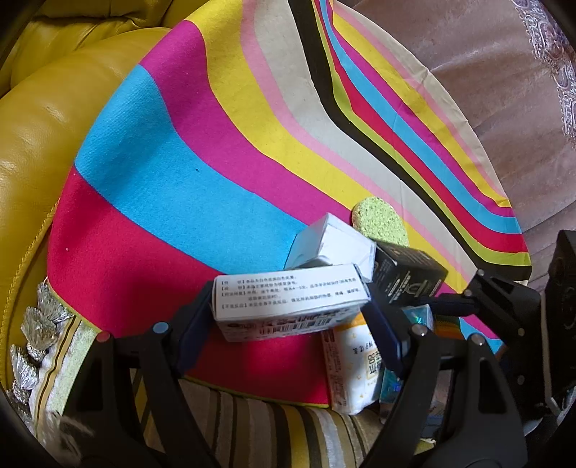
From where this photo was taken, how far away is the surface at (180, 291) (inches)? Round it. Roughly 4 in from the viewpoint.
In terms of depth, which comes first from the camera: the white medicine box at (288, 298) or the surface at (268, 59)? The white medicine box at (288, 298) is the nearer one.
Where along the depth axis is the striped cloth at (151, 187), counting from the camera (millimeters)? 116 mm, roughly.
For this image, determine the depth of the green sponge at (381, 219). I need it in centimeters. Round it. Approximately 20 cm.
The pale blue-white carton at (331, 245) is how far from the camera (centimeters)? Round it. That's 12 cm.
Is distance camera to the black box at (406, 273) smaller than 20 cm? yes
